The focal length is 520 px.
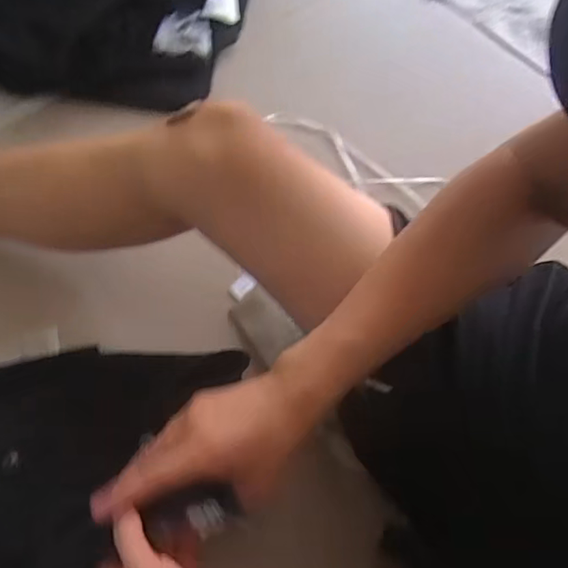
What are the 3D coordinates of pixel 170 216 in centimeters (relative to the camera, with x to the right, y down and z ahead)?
(-12.4, -6.6, 52.6)

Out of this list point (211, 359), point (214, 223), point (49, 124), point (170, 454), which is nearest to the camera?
point (170, 454)

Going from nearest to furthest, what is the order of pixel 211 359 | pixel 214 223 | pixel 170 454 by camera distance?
pixel 170 454 < pixel 214 223 < pixel 211 359

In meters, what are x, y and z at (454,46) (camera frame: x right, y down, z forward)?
(0.261, -0.382, 0.951)

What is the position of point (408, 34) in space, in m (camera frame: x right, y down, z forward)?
(0.187, -0.408, 0.950)

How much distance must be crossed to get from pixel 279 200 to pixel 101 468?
1.021 feet

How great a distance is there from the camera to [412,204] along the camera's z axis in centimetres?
78.4

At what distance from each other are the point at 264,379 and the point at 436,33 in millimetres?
762

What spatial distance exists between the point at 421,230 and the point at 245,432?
8.32 inches

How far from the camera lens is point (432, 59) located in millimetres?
943

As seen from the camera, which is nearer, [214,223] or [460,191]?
[460,191]

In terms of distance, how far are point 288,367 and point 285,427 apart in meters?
0.049

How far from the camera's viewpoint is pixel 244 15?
87.3 centimetres

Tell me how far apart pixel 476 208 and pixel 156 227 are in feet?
0.992

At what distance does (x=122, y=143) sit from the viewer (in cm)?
50.6

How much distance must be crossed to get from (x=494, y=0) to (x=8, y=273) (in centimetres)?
92.7

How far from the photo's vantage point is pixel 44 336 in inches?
23.30

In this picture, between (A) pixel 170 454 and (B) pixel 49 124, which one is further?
(B) pixel 49 124

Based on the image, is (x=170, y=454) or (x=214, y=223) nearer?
(x=170, y=454)

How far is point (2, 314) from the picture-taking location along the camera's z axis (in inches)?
23.00

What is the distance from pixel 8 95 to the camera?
69.2 cm

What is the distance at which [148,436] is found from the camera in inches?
19.81

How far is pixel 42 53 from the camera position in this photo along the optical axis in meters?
0.669
